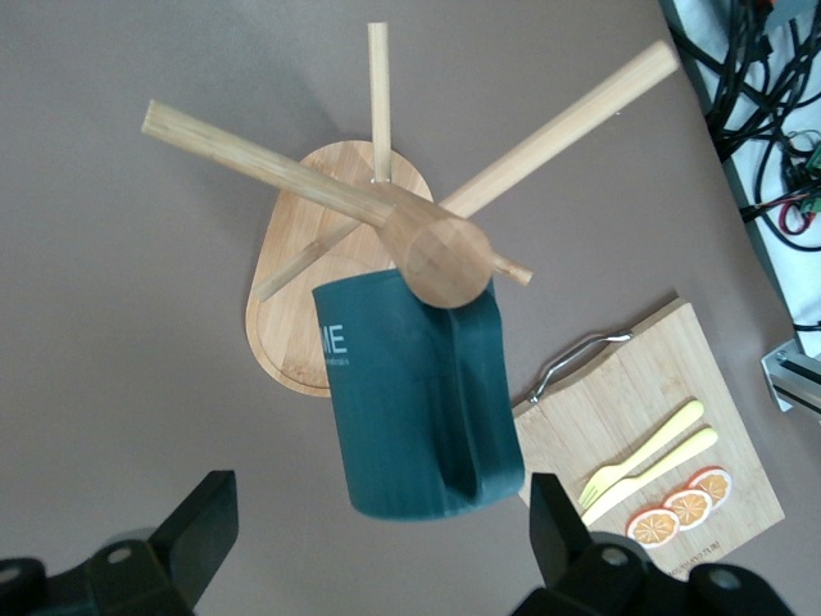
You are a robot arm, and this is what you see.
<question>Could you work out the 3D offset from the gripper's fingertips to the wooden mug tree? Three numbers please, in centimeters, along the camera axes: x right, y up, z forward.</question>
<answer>(-1.6, 10.4, -0.4)</answer>
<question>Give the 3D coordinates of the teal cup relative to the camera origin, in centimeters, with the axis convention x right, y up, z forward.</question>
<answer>(0.1, -2.3, 18.0)</answer>
